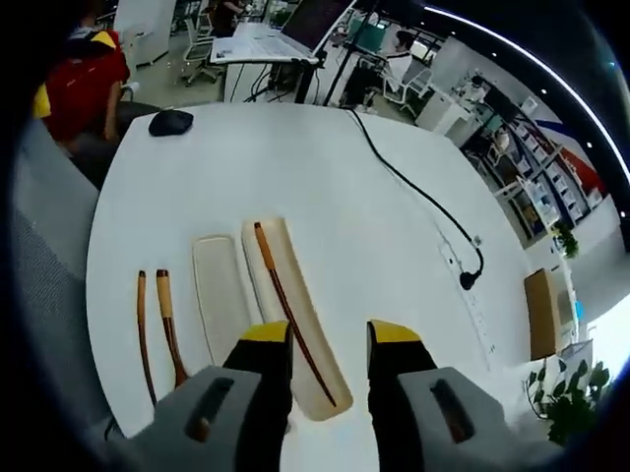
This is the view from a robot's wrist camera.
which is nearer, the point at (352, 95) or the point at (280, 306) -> the point at (280, 306)
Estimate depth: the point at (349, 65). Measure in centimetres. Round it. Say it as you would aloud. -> one hundred forty-six centimetres
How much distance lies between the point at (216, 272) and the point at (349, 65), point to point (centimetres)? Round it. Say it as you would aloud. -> two hundred three centimetres
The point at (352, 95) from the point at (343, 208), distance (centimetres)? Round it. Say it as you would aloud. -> two hundred seventeen centimetres
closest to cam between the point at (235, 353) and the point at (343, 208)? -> the point at (235, 353)
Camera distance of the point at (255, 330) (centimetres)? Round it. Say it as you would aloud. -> nine centimetres
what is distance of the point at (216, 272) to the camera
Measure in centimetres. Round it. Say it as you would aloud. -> twenty-one centimetres
